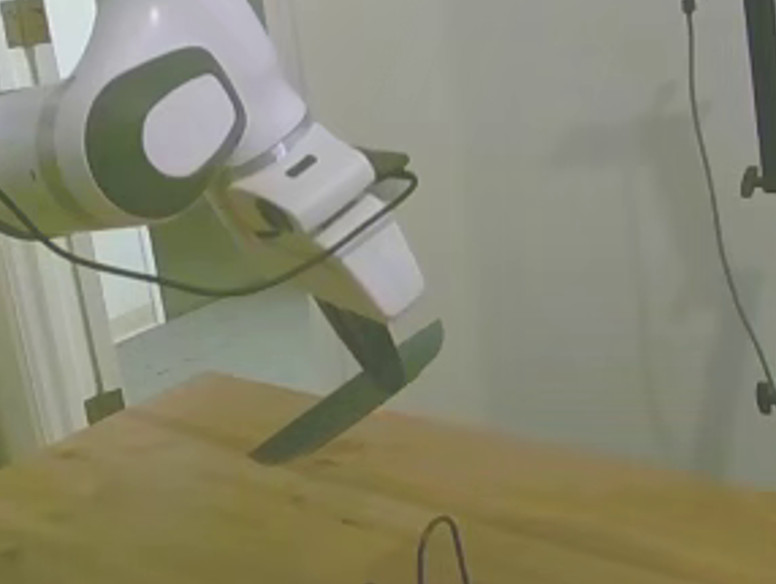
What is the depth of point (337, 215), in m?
0.655
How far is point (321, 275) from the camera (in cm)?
70.9
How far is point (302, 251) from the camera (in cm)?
71.6
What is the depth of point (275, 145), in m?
0.669
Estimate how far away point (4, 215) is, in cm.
65.5
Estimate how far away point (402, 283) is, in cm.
66.3
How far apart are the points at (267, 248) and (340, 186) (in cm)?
13.7
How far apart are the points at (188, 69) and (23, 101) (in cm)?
11.1
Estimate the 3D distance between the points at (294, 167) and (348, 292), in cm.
8.8
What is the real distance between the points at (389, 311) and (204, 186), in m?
0.139
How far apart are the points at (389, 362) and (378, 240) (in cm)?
15.0
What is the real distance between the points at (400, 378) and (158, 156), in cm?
28.6
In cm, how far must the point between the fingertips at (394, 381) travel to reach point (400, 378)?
1.0
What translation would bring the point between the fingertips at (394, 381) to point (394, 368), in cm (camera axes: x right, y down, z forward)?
0.0, -1.2, -1.5
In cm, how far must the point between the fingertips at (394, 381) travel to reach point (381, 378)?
2.3
